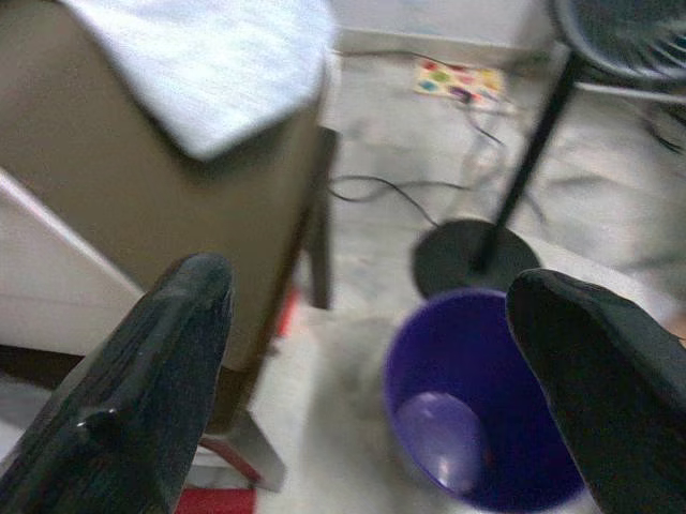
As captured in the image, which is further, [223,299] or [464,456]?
[464,456]

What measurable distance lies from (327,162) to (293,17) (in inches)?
12.24

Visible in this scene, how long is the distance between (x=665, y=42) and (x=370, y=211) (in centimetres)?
68.7

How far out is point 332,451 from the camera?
75.5 centimetres

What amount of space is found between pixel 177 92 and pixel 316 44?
0.110m

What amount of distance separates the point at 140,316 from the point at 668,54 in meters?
0.560

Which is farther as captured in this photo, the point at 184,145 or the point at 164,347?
the point at 184,145

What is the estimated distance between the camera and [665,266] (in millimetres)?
1004

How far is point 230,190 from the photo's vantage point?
24.1 centimetres

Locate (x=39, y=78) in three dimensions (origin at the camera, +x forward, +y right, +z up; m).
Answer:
(0.142, -0.100, 0.060)

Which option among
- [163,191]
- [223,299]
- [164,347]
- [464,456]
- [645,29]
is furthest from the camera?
[464,456]

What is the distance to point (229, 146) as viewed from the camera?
0.238 metres

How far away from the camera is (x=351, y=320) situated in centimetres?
89.7

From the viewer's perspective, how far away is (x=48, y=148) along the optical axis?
0.143 metres

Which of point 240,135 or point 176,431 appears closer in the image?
point 176,431

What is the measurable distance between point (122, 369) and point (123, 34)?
0.158m

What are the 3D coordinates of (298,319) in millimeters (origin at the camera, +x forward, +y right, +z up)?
(894, -93, -124)

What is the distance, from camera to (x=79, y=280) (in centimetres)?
18.7

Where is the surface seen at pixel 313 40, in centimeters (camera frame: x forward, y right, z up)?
(25.2, -1.8, 12.8)

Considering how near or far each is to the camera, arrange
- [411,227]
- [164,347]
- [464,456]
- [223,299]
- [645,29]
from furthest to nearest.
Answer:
[411,227] → [464,456] → [645,29] → [223,299] → [164,347]

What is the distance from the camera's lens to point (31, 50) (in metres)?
0.144

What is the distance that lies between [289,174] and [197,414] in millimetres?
259

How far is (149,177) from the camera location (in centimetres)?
18.3
